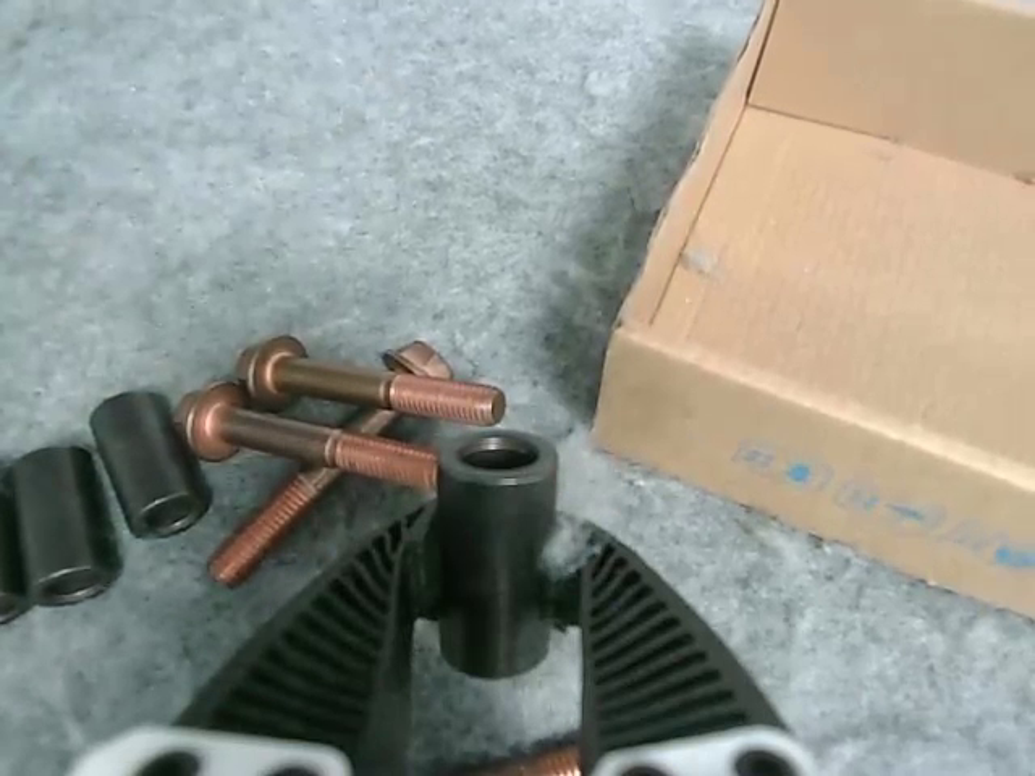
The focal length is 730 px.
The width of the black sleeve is 18 millimeters.
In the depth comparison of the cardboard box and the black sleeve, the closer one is the black sleeve.
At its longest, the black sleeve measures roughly 41 millimeters.
